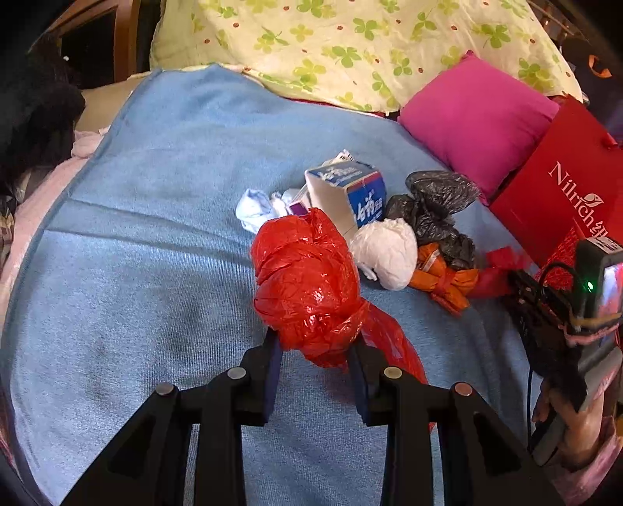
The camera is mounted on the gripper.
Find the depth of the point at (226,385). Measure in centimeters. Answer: Looks like 7.1 cm.
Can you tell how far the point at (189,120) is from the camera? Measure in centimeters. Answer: It's 32.7 cm away.
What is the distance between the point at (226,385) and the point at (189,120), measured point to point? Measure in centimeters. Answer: Roughly 43.8 cm in a straight line.
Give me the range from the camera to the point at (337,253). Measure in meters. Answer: Estimated at 0.116 m.
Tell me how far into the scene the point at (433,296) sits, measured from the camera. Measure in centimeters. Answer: Close to 19.9 cm.
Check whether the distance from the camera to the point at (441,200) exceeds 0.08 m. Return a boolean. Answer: true
